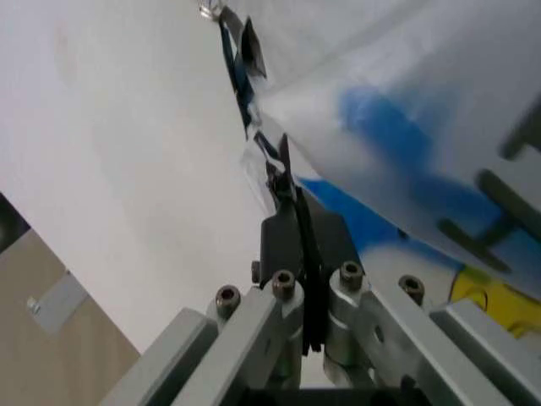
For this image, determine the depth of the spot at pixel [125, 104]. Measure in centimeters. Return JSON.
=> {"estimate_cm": 35.2}
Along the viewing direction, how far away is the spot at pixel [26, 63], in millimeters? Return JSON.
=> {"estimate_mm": 438}
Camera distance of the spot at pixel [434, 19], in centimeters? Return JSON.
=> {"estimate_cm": 16.0}
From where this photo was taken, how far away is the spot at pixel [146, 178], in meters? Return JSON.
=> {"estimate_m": 0.396}
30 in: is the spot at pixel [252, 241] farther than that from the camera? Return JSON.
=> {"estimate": false}
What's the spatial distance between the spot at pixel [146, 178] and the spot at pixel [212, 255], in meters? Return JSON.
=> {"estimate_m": 0.128}
